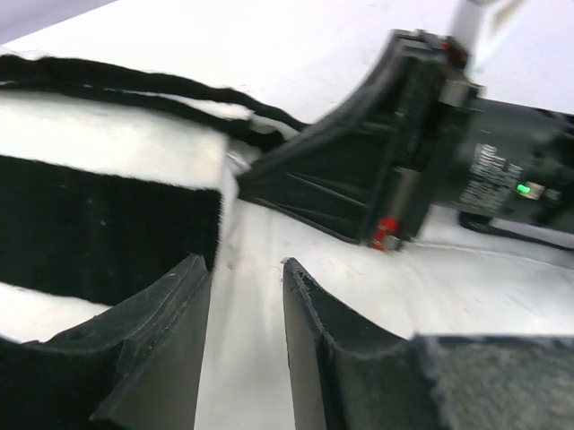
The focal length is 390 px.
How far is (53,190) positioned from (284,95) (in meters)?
0.369

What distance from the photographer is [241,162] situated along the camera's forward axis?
244mm

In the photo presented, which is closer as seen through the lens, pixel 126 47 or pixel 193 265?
pixel 193 265

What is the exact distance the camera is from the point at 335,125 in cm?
19.0

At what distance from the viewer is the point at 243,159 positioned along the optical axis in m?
0.247

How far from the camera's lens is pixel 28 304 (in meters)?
0.176

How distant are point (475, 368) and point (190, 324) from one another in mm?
92

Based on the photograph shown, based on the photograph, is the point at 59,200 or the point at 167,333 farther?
the point at 59,200

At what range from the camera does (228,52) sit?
0.516 metres

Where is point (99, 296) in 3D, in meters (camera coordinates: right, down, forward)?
(-0.090, 0.039, 0.179)

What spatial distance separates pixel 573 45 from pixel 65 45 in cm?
70.2

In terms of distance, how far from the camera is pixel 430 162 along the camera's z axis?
0.176 m

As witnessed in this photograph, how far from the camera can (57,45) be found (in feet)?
1.619

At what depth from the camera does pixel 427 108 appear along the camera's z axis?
0.552ft

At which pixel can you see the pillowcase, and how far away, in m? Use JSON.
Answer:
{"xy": [48, 206], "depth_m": 0.182}

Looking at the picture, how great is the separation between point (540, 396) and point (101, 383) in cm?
5.1

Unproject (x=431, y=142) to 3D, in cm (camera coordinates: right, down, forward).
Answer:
(6.2, -3.1, 17.3)

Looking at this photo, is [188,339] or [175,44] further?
[175,44]
